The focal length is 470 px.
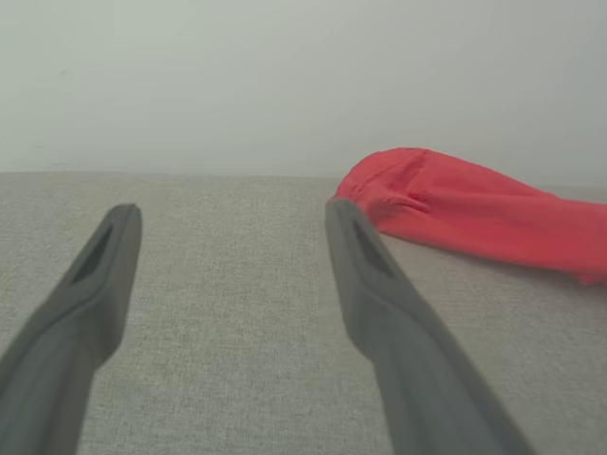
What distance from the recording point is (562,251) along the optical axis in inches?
11.81

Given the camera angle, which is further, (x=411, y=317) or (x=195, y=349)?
(x=195, y=349)

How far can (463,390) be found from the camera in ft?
0.215

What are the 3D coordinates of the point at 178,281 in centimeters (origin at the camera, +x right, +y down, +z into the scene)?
(-8.0, 3.4, 29.6)

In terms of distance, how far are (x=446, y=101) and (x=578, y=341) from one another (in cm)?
39.3

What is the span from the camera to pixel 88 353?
0.075 meters

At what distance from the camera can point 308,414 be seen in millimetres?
226

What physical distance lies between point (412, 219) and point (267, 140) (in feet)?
1.094

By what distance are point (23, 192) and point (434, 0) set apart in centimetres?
48.3

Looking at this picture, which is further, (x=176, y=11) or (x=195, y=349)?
(x=176, y=11)

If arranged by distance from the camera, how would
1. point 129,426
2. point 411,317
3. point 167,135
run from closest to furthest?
1. point 411,317
2. point 129,426
3. point 167,135

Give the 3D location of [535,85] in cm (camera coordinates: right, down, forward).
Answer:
(28.4, -17.5, 58.2)

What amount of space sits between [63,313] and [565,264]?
295 mm

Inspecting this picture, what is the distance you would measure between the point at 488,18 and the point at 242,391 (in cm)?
50.6

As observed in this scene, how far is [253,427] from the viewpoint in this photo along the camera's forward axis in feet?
0.718

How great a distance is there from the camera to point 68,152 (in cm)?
64.5

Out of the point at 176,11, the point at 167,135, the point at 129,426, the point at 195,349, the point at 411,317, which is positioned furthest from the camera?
the point at 167,135

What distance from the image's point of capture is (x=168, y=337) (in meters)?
0.258

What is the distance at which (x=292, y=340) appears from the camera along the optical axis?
26.1 cm

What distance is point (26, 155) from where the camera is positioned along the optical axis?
0.650 meters

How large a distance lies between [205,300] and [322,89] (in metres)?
0.385

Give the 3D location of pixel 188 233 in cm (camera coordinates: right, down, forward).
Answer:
(-8.6, 0.4, 34.6)
